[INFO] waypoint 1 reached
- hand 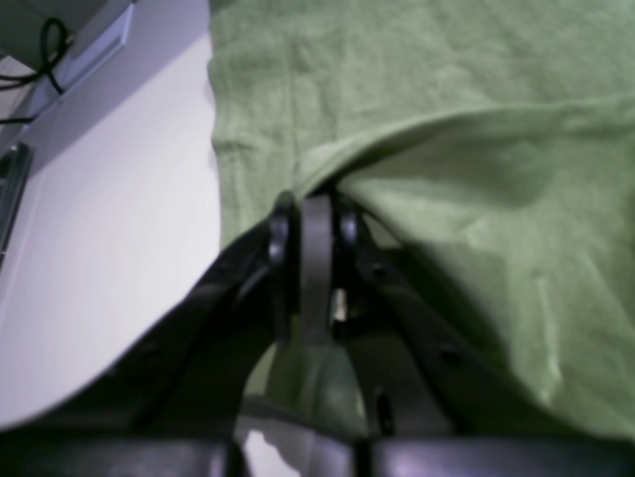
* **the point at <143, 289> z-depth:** 21.4 cm
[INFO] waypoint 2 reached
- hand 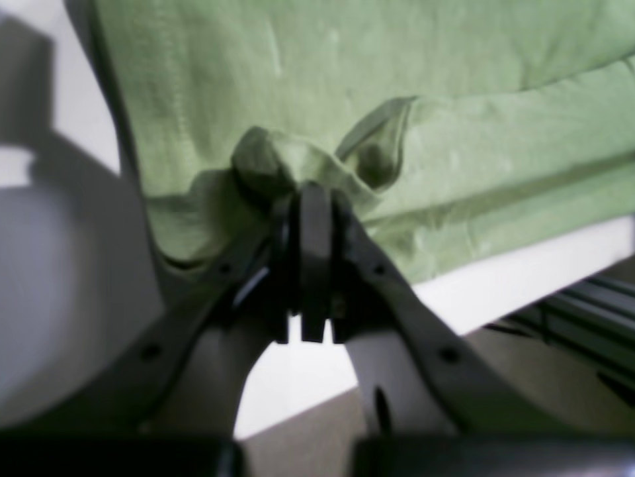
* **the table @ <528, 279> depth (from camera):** 21.5 cm
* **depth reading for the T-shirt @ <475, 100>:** 17.5 cm
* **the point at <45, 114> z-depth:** 11.5 cm
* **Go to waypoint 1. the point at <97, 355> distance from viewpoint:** 21.9 cm
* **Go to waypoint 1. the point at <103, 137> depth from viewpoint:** 32.9 cm
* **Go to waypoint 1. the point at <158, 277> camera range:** 21.0 cm
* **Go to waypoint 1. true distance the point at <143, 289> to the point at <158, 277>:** 1.4 cm
